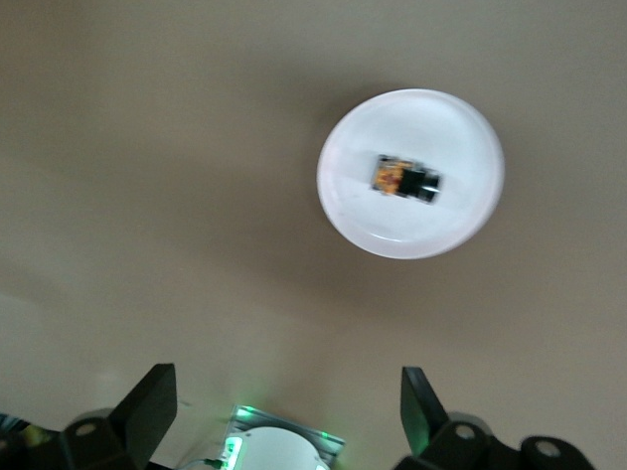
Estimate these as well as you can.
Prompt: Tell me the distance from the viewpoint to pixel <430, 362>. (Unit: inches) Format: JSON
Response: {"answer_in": 20.6}

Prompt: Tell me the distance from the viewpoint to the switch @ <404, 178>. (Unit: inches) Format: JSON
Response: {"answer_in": 15.1}

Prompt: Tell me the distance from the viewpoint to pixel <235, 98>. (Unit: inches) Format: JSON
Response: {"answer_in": 16.0}

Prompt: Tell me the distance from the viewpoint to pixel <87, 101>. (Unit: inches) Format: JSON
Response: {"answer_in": 17.0}

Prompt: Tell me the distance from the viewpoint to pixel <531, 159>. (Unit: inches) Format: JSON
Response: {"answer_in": 15.2}

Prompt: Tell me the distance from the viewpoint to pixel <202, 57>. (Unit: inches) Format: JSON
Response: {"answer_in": 15.4}

